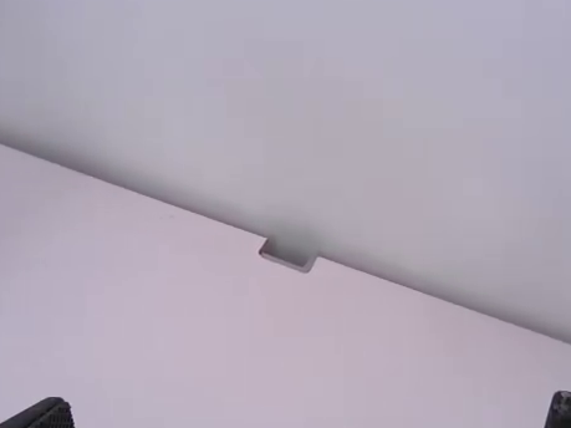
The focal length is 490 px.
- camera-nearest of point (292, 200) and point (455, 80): Point (455, 80).
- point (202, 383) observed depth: 445 millimetres.
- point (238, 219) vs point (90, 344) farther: Point (238, 219).
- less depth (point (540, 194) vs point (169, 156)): Point (540, 194).
